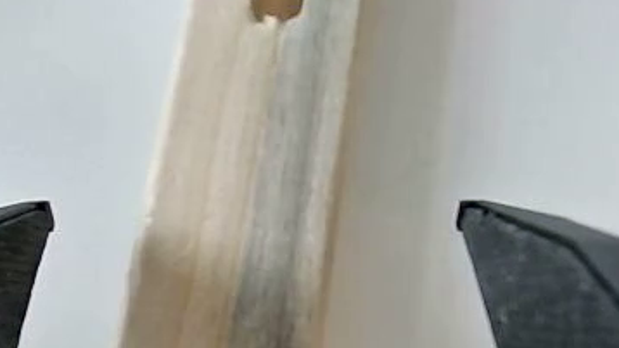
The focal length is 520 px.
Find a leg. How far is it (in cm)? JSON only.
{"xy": [265, 139], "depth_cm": 10.6}
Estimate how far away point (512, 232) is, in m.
0.08
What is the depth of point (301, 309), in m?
0.10
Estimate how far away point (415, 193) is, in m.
0.12
